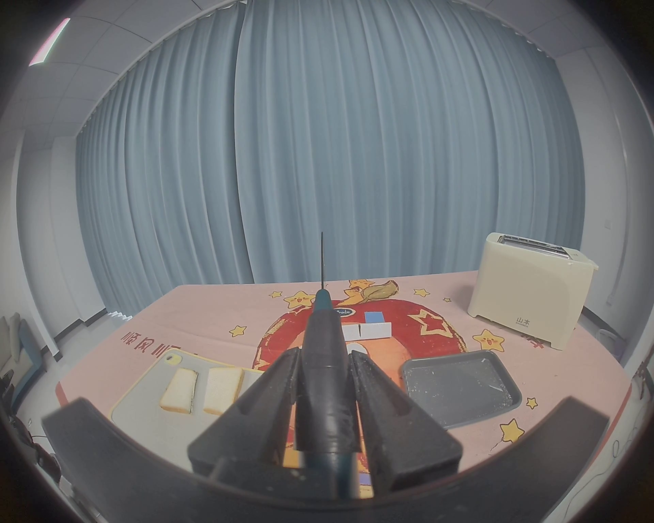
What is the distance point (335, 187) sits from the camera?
2.954 feet

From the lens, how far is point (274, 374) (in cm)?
6.6

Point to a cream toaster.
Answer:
(531, 289)

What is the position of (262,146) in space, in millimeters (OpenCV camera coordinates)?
(-354, -639, 843)

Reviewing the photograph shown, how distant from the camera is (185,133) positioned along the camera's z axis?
31.74 inches

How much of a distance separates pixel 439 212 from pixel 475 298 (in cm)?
79.9

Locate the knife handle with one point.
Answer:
(326,354)

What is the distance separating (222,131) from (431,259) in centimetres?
147.0

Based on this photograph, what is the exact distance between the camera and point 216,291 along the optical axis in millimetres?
514

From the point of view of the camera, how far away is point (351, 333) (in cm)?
29.0

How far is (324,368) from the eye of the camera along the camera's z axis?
0.070 metres

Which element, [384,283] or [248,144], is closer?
[384,283]

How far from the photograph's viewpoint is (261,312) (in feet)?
1.311

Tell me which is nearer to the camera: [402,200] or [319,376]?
[319,376]

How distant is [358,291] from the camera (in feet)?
1.500

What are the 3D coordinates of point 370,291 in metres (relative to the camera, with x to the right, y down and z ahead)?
(0.113, 0.078, 0.452)

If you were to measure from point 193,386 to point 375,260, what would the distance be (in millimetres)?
973

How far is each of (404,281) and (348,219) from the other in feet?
1.823

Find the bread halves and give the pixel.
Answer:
(178,390)

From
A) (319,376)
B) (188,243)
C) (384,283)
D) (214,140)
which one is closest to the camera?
(319,376)
